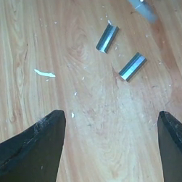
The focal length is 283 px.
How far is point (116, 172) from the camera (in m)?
0.304
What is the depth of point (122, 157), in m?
0.307
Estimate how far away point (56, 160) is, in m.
0.132
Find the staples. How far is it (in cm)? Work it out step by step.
Location: (133, 66)
Edge pixels: (122, 78), (142, 56)
Apparent size = sqrt((142 - 122)^2 + (78 - 56)^2) = 30 px
Actual size: about 3.6 cm
Distance = focal length * actual size / apparent size = 283 * 3.6 / 30 = 34.0 cm
